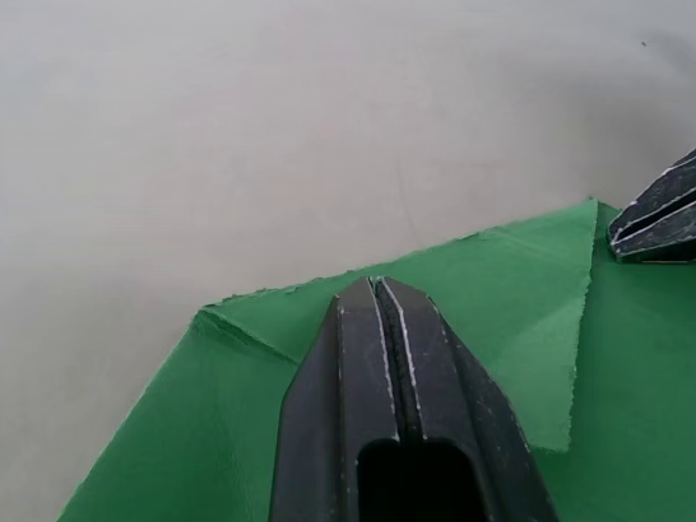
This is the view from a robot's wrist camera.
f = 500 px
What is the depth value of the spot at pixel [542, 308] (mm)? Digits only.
104
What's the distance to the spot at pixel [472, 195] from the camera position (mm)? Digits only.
135
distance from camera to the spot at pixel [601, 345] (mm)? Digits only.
101
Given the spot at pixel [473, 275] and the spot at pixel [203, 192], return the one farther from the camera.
spot at pixel [203, 192]
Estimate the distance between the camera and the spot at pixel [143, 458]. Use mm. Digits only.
81
